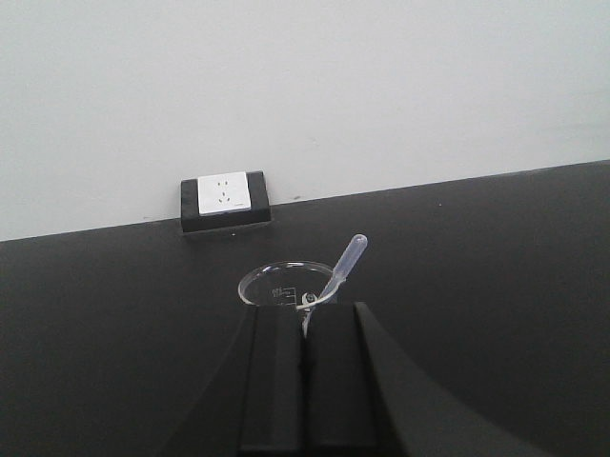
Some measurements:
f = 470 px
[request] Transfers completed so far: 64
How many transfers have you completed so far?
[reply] 64 transfers
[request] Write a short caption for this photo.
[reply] A clear round container holding a translucent stick-like object on a black table.
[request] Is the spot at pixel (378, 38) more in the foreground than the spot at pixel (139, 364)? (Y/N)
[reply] N
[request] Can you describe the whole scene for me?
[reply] A wide black surface meets a plain, pale wall at the back. A clear round container sits on it with a translucent stick-like object leaning to the right, and a black box with a white panel stands near the back edge. Your dark gripper reaches up from the bottom of the view, partly covering the container.
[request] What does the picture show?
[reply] Your dark gripper points towards a clear, round container on a black surface, with a translucent stick-like object leaning out of it and a black and white box behind.
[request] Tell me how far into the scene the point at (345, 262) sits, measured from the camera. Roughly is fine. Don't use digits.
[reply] Thirty-six centimetres
